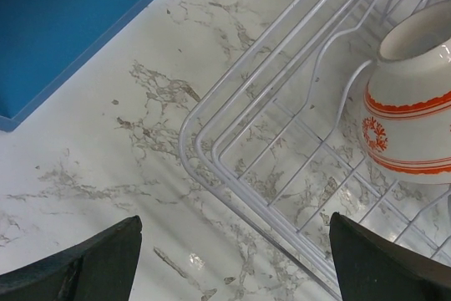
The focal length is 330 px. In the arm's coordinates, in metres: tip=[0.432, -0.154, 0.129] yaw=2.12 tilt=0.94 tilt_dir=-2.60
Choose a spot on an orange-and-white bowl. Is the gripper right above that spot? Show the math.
Orange-and-white bowl: at (431, 109)
Spot straight below the gripper: (235, 214)
Error right in the picture ~ 0.097 m
Error up in the picture ~ 0.055 m
Picture right, in the arm's axes = (cos(yaw), sin(yaw)) = (cos(2.12), sin(2.12)) = (-0.522, 0.853)
Picture up, in the arm's axes = (-sin(yaw), cos(yaw)) = (-0.853, -0.522)
Move = error right * picture right + error up * picture up = 0.097 * (-0.522, 0.853) + 0.055 * (-0.853, -0.522) = (-0.098, 0.054) m
New position = tip + move = (0.432, -0.154) + (-0.098, 0.054) = (0.334, -0.100) m
Distance to move = sqrt((-0.098)**2 + 0.054**2) = 0.112 m
Lined up (within 0.02 m)? 0.112 >= 0.02, so no
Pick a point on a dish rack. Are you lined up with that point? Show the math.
Dish rack: at (268, 141)
Spot straight below the gripper: (235, 214)
Error right in the picture ~ 0.027 m
Error up in the picture ~ 0.059 m
Picture right, in the arm's axes = (cos(yaw), sin(yaw)) = (cos(2.12), sin(2.12)) = (-0.522, 0.853)
Picture up, in the arm's axes = (-sin(yaw), cos(yaw)) = (-0.853, -0.522)
Move = error right * picture right + error up * picture up = 0.027 * (-0.522, 0.853) + 0.059 * (-0.853, -0.522) = (-0.064, -0.008) m
New position = tip + move = (0.432, -0.154) + (-0.064, -0.008) = (0.368, -0.162) m
Distance to move = sqrt((-0.064)**2 + (-0.008)**2) = 0.064 m
Lined up (within 0.02 m)? 0.064 >= 0.02, so no
